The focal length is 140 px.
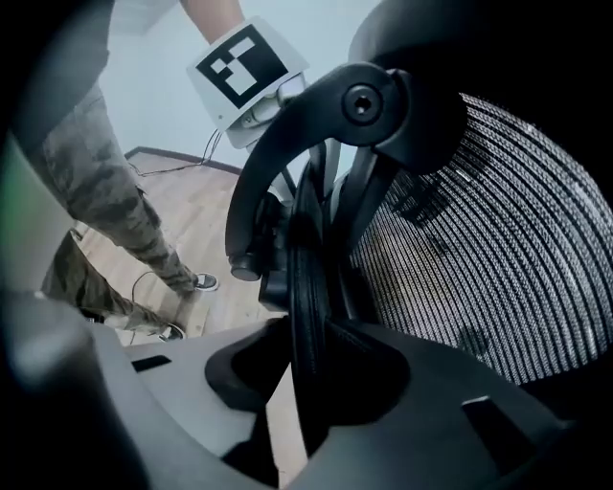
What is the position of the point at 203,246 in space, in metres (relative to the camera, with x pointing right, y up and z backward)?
(-0.738, -0.012, -0.892)

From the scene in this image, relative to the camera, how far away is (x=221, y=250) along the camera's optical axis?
942 millimetres

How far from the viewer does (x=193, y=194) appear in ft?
3.61

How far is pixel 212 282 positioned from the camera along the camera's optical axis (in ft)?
2.49

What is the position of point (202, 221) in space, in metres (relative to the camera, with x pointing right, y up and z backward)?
(-0.839, 0.184, -0.994)

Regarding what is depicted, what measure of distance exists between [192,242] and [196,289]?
1.169 ft

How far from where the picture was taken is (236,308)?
0.77 meters

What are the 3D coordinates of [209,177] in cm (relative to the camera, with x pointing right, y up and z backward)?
(-107.1, 72.9, -130.7)

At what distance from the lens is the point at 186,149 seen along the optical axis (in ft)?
3.97

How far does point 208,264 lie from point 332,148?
100.4 centimetres

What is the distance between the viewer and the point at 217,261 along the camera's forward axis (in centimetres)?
88.2

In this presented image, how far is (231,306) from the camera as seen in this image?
766 mm

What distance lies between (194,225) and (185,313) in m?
0.66

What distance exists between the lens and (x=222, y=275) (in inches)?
33.39

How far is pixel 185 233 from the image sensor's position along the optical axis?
87.5 cm

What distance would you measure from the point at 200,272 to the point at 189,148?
1.52 m
